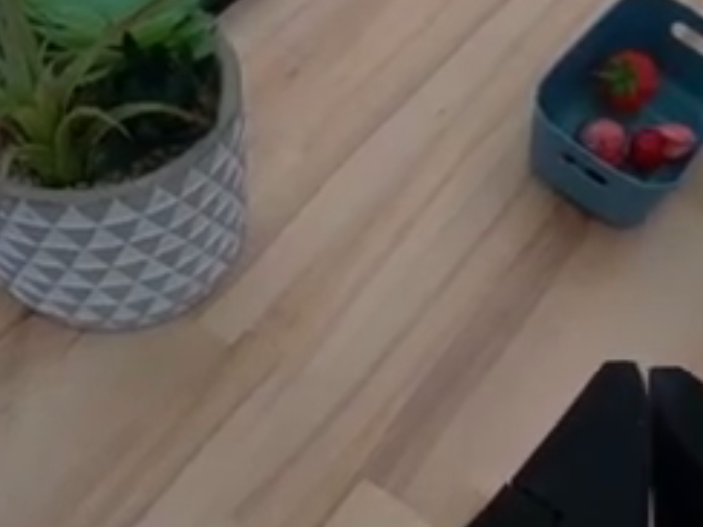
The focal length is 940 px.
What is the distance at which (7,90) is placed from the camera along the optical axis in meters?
0.40

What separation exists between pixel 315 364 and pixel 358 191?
115mm

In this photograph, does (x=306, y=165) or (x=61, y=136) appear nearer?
(x=61, y=136)

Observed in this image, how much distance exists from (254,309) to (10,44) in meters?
0.19

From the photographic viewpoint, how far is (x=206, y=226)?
47.4 centimetres

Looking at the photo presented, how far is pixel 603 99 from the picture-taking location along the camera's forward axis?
24.12 inches

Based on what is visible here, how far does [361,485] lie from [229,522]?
2.53 inches

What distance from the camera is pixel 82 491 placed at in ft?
1.55

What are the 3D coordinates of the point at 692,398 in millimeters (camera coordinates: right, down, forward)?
(34, 14, 90)

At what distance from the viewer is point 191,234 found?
46.8cm

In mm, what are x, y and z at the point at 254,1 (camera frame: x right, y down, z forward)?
(-60, -172, 638)

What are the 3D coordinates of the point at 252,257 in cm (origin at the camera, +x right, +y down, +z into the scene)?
(-5.2, -0.3, 54.0)

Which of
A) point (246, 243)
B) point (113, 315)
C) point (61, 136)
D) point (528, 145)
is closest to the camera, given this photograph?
point (61, 136)

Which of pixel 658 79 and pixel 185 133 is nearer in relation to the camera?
pixel 185 133

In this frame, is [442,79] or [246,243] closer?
[246,243]

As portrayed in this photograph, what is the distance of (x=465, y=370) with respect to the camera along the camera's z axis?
514 millimetres

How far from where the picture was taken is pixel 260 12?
63.4cm

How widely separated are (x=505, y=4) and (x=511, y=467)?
34.1 cm

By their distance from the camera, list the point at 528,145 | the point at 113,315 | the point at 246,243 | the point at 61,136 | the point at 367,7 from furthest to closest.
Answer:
the point at 367,7 → the point at 528,145 → the point at 246,243 → the point at 113,315 → the point at 61,136

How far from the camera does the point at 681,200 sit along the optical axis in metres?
0.58

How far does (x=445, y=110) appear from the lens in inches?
23.79

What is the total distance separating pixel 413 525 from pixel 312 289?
0.14 meters

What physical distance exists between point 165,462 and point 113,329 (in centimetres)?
7.6
